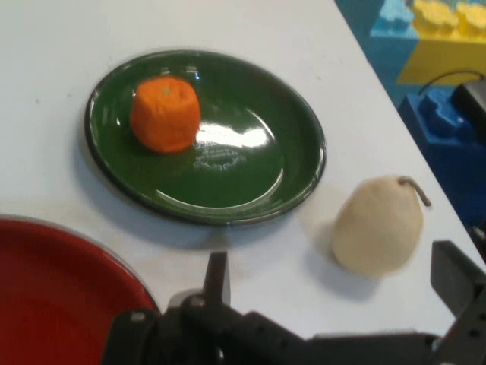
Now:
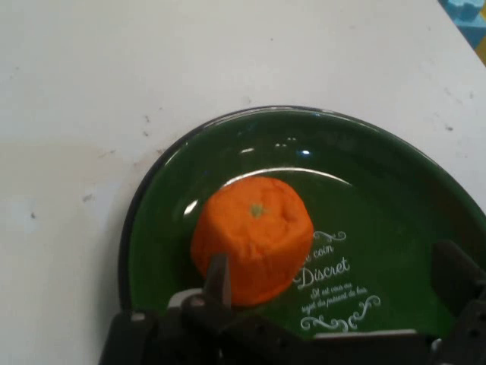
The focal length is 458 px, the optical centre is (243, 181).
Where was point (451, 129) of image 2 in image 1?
[320, 78]
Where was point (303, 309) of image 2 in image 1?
[196, 158]
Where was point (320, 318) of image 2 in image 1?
[206, 163]
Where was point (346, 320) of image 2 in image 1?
[222, 165]
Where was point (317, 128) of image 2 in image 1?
[218, 64]
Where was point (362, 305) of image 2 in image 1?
[234, 159]
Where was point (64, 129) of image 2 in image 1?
[56, 59]
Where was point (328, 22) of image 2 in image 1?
[245, 9]
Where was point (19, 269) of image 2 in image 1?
[27, 125]
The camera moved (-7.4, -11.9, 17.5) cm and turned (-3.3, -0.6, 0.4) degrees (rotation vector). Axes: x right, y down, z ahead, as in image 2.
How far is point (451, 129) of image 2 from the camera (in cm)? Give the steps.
Match in image 1: (320, 78)
Lens distortion: small
With the camera's turn undone = (320, 78) rotated by (3.3, 0.6, -0.4) degrees = (325, 49)
Disparity in x = 325 - 451 = -126 px
Pixels from centre = 325 - 243 = 82 px
Depth = (focal length · move right - pixels from centre · move ahead) / disparity = (458 · (-7.4) - 82 · 17.5) / (-126) = (-3389.2 - 1435) / (-126) = -4824.2 / (-126) = 38.3 cm
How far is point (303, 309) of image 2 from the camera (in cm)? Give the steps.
Match in image 1: (196, 158)
Lens distortion: small
With the camera's turn undone = (196, 158) rotated by (3.3, 0.6, -0.4) degrees = (200, 132)
Disparity in y = 132 - 309 = -177 px
Pixels from centre = 132 - 181 = -49 px
Depth = (focal length · move down - pixels from centre · move ahead) / disparity = (458 · (-11.9) - (-49) · 17.5) / (-177) = (-5450.2 - (-857.5)) / (-177) = -4592.7 / (-177) = 25.9 cm
